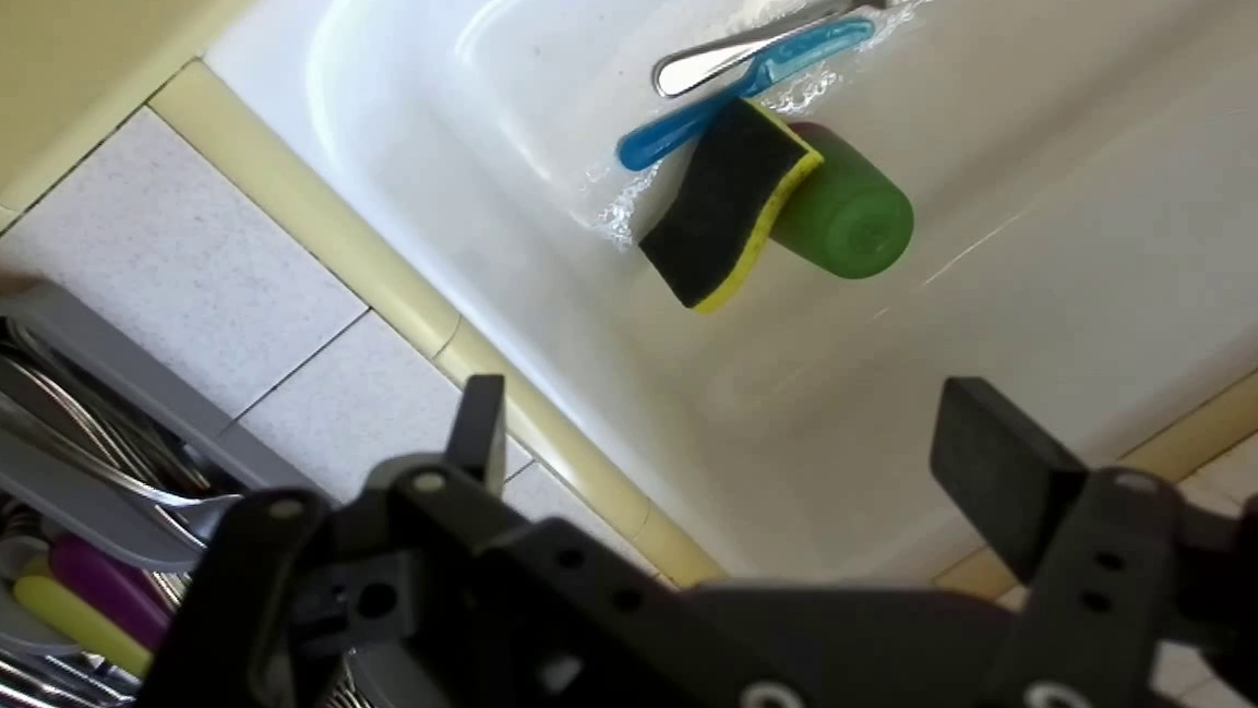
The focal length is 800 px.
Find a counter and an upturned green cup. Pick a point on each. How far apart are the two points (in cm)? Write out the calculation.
Counter: pixel (179, 251), depth: about 29.9 cm
Upturned green cup: pixel (849, 211), depth: about 43.7 cm
Offset in the image plane: about 30.1 cm
Depth offset = 43.7 - 29.9 = 13.8 cm
Distance = sqrt(offset in the image plane^2 + depth offset^2) = sqrt(30.1^2 + 13.8^2) = 33.1 cm
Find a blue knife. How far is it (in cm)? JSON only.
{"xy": [680, 133], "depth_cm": 49.3}
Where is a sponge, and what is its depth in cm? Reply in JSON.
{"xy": [729, 200], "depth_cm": 47.4}
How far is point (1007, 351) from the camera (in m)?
0.589
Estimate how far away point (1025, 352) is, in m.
0.585
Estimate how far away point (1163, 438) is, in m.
0.533
